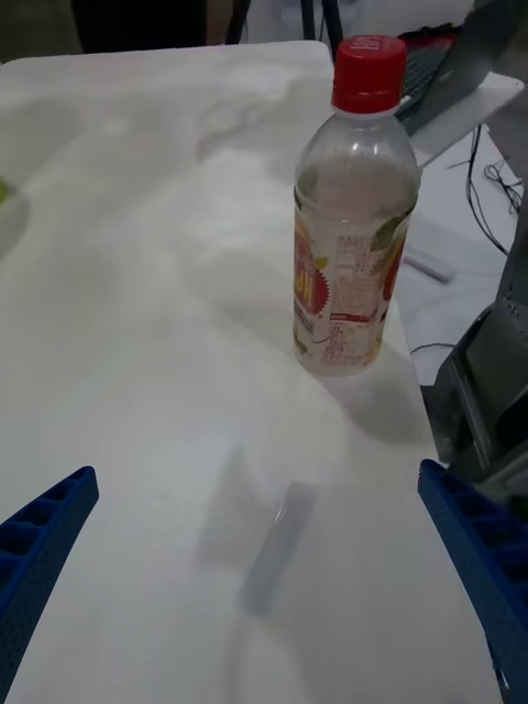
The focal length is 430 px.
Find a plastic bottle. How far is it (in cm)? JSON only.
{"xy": [356, 194], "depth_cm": 21.2}
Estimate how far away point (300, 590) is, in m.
0.248
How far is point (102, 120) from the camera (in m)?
0.633
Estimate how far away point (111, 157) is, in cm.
56.6
